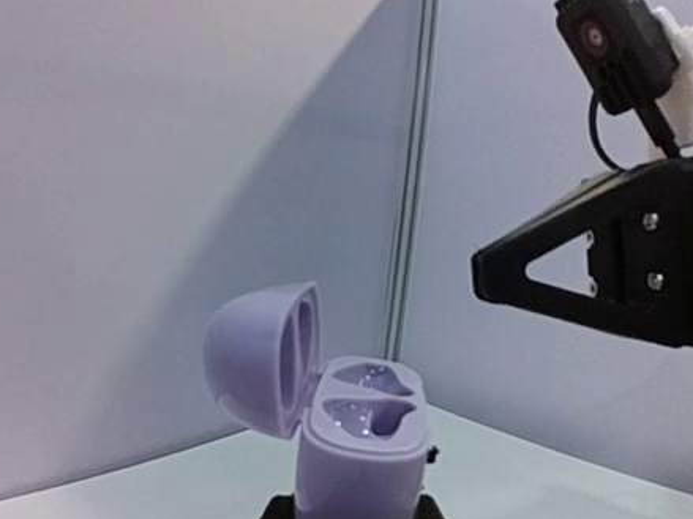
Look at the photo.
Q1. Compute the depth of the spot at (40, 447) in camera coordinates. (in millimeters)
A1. 562 mm

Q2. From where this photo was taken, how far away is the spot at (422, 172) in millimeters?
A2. 1040 mm

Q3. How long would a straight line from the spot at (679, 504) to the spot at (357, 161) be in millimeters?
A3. 777 mm

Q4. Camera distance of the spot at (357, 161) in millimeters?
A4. 926 mm

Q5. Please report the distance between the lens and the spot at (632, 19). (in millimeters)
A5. 164 mm

